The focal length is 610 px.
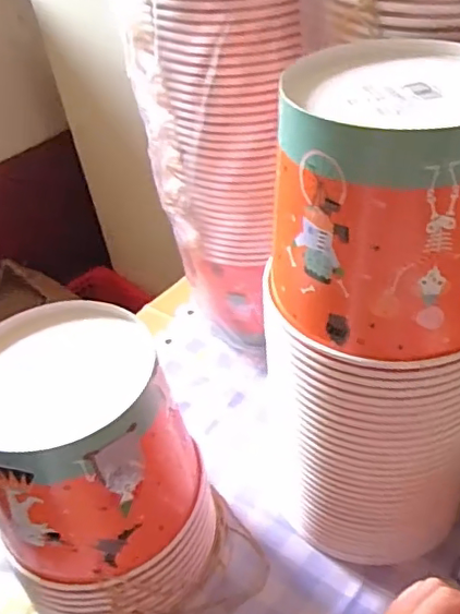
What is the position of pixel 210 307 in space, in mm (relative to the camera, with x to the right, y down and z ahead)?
(-20, 0, 673)

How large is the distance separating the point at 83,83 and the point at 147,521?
84.7cm

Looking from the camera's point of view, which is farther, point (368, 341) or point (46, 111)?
point (46, 111)

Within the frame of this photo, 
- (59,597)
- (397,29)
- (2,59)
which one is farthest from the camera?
(2,59)

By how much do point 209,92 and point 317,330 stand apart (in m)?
0.237

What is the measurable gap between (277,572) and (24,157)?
82.8 cm

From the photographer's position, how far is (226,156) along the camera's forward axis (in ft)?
1.748

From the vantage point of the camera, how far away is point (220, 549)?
1.687ft

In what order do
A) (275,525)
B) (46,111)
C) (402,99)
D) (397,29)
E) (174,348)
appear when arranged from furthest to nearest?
(46,111) > (174,348) > (275,525) > (397,29) > (402,99)

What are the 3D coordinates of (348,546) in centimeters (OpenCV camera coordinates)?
(9.3, 18.9, 47.6)

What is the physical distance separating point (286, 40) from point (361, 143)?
20.1 centimetres

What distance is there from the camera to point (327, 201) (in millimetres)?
312

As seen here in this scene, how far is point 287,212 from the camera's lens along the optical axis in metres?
0.352

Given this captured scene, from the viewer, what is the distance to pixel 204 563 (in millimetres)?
503

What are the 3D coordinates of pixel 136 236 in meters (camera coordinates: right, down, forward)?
(-0.186, -0.143, 1.260)

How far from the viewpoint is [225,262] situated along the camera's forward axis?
24.83 inches

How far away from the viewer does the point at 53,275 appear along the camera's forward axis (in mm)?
1189

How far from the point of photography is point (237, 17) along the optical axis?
45.4 cm

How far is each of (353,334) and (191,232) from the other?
11.54 inches

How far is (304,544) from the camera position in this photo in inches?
20.13

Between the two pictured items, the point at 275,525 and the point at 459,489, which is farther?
the point at 275,525

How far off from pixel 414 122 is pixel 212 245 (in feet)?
1.091
